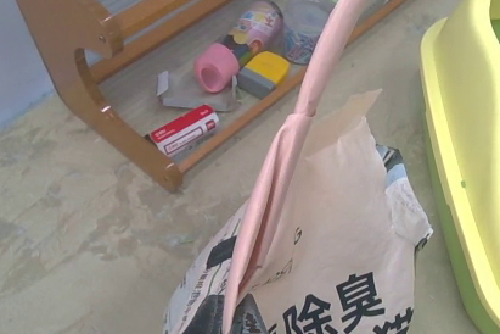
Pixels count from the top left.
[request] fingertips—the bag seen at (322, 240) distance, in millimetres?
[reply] approximately 49 millimetres
